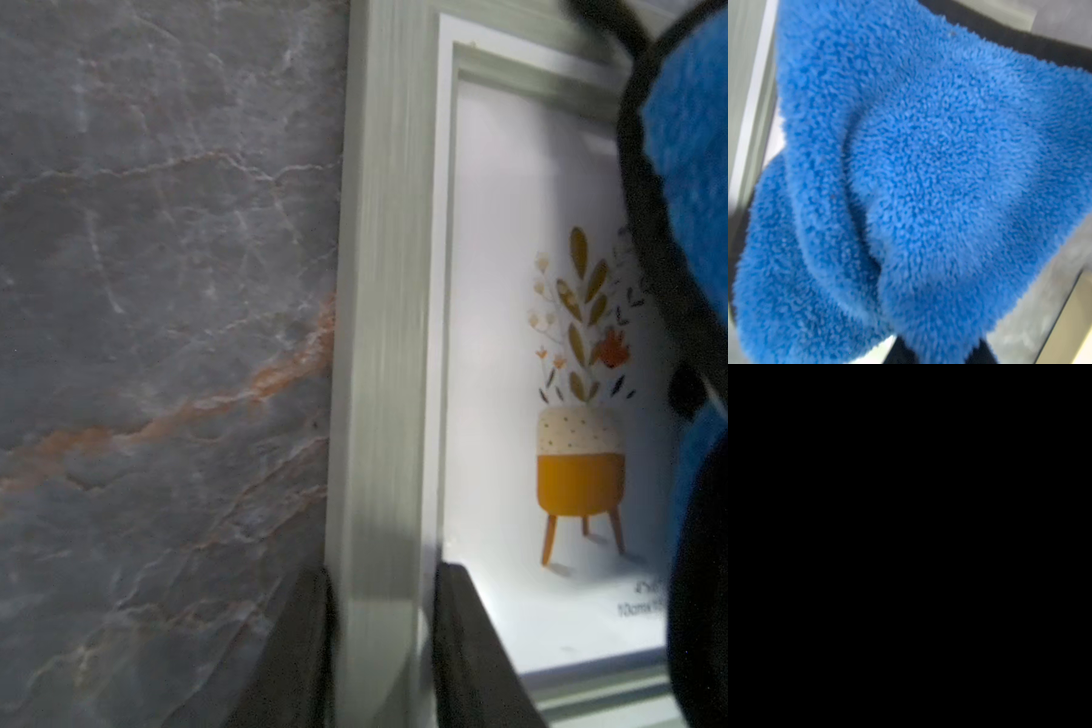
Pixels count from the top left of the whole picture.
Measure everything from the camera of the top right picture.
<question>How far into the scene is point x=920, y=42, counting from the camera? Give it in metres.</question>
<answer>0.075</answer>
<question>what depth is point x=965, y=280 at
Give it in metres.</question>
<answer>0.066</answer>
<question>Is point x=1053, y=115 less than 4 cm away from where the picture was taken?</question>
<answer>no</answer>
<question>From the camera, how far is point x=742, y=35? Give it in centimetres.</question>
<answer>13.3</answer>
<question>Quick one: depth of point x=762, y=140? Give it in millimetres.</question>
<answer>134</answer>
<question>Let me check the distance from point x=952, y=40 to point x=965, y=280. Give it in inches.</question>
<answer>3.2</answer>
